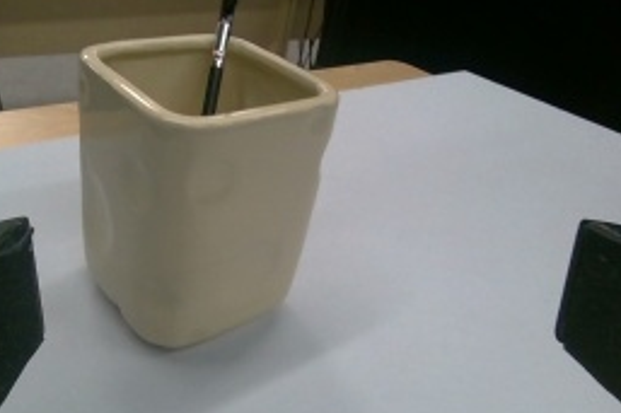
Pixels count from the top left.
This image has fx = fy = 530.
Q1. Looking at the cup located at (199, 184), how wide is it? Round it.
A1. Approximately 9 cm.

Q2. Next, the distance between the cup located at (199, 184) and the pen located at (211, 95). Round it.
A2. ~6 cm

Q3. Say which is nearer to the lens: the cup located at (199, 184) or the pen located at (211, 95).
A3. The nearer one is the cup.

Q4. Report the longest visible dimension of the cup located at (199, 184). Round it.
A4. About 13 cm, I think.

